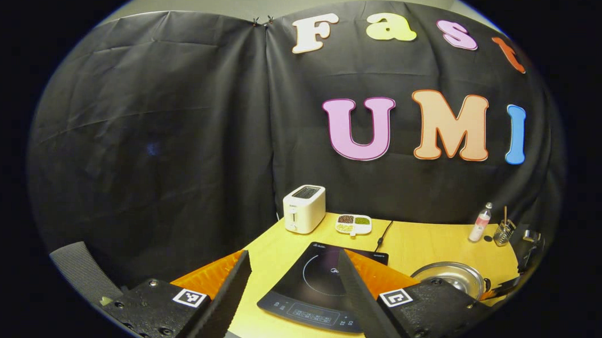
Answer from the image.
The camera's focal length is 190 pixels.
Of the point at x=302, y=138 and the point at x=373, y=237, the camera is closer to the point at x=373, y=237.
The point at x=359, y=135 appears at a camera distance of 27.9 inches.
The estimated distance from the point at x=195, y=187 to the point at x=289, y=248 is 16.8 inches.
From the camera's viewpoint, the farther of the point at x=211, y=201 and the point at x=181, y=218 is the point at x=211, y=201.
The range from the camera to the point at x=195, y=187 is 23.5 inches.
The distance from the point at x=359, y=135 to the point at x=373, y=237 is 18.1 inches.
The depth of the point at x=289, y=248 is 23.0 inches.
